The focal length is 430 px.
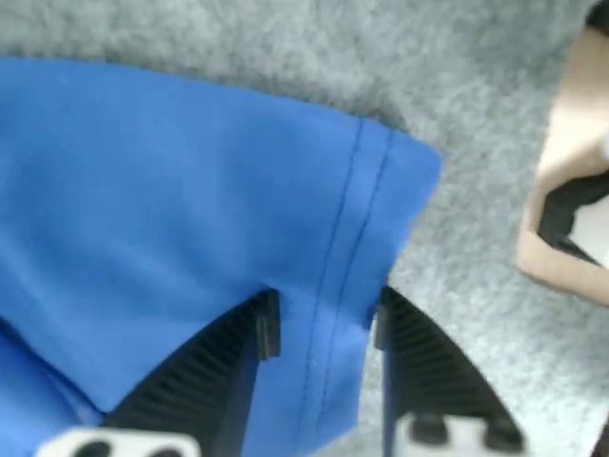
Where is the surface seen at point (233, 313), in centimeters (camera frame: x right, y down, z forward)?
(-1.8, 2.6, 12.5)

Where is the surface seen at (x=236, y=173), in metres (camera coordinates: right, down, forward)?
(-0.017, -0.015, 0.126)

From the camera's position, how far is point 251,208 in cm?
13.1

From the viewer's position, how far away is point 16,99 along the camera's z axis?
11.5 centimetres

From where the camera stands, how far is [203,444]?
0.081 m

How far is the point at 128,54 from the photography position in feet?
0.377

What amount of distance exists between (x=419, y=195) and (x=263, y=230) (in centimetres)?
4.8

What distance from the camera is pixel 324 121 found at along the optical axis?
11.8cm

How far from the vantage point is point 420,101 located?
0.390ft

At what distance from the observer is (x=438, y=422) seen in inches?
3.04

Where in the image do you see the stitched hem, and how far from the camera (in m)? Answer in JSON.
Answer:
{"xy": [347, 219], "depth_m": 0.128}

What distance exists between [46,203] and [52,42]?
0.046 meters

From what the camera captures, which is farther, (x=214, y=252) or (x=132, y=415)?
(x=214, y=252)

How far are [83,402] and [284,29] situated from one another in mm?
142

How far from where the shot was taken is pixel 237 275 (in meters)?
0.141

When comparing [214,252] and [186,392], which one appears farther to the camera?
[214,252]

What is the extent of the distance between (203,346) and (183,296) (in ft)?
0.123
